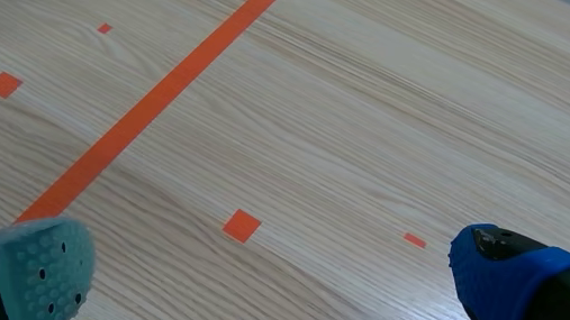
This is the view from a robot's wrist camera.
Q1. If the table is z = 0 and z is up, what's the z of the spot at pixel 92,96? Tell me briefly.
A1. Its height is 0.0cm.

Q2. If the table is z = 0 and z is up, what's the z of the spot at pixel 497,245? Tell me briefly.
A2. It's 19.4cm up.

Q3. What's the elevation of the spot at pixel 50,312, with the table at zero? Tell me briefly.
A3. It's 17.7cm up.

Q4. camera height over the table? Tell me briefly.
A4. It's 27.8cm up.

